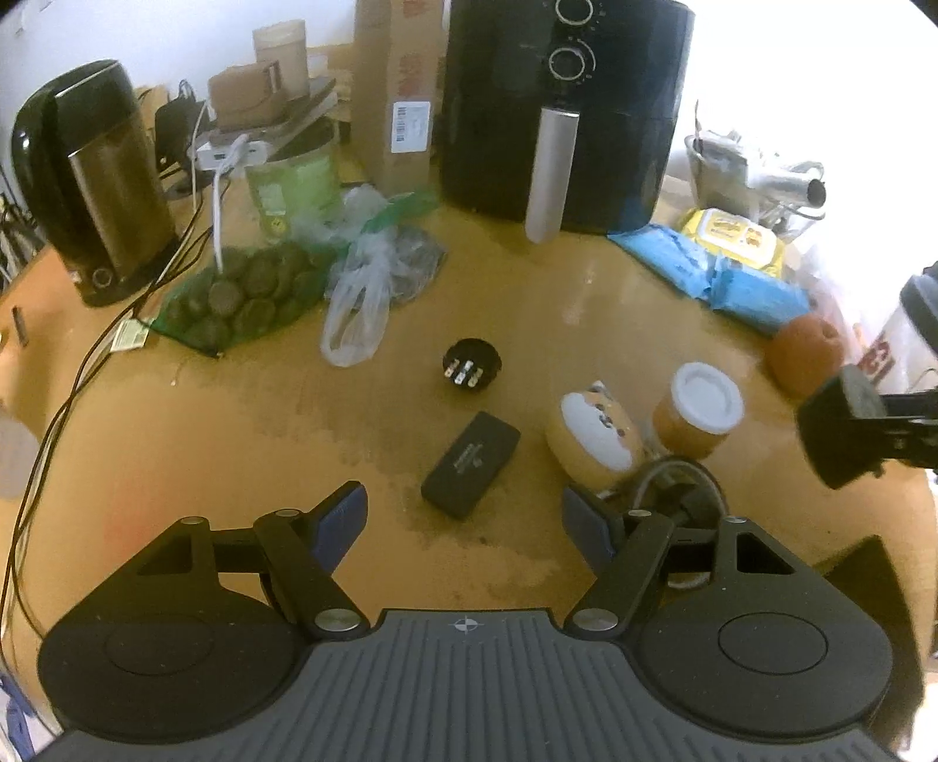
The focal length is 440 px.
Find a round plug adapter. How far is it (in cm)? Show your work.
Pixel: (471, 365)
Edges: (452, 345), (490, 383)
Apparent size = sqrt((490 - 452)^2 + (383 - 345)^2) = 54 px
Actual size: about 3.8 cm
Depth = focal length * actual size / apparent size = 440 * 3.8 / 54 = 31.0 cm
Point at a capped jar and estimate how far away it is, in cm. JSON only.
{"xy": [698, 411], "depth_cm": 23.8}
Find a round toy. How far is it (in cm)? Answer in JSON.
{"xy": [594, 435], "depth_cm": 24.4}
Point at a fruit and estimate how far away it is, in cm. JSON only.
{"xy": [806, 355], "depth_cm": 29.3}
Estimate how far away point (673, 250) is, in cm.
41.1
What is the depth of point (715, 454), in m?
0.288
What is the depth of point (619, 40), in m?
0.270
